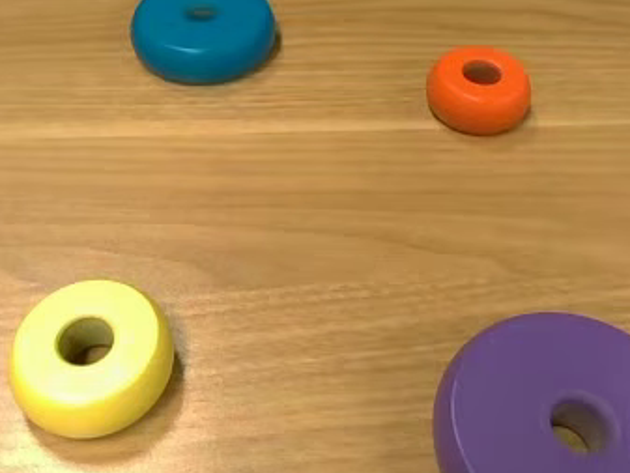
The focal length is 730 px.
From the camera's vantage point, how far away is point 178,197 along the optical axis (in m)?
0.281

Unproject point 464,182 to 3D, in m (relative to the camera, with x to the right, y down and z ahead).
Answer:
(0.059, -0.022, 0.291)

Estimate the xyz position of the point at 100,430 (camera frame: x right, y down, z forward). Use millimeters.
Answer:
(-61, 54, 210)

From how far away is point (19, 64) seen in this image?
330 millimetres

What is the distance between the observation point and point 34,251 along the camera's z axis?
0.262 meters

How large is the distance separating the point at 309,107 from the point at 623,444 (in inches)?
7.10

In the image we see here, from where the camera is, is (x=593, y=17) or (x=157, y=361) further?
(x=593, y=17)

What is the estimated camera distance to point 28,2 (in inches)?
14.27

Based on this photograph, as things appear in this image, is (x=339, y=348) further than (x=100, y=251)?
No

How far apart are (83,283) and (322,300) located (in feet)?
0.259

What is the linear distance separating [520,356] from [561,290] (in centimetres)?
5.0

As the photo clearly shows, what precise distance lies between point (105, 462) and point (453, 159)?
17.3 centimetres

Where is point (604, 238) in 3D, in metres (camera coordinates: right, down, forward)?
(0.107, 0.000, 0.275)

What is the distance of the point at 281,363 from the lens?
9.34 inches

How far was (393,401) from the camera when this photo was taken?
0.230m

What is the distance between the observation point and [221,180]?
0.944ft

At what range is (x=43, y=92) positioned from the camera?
318 mm

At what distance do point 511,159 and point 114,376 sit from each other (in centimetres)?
17.9

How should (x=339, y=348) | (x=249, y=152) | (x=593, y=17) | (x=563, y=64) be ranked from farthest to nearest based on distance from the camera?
(x=593, y=17) → (x=563, y=64) → (x=249, y=152) → (x=339, y=348)

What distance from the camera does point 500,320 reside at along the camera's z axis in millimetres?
250

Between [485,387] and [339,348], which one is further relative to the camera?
[339,348]

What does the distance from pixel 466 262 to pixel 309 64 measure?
0.128 metres

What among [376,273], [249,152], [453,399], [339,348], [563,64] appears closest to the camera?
[453,399]
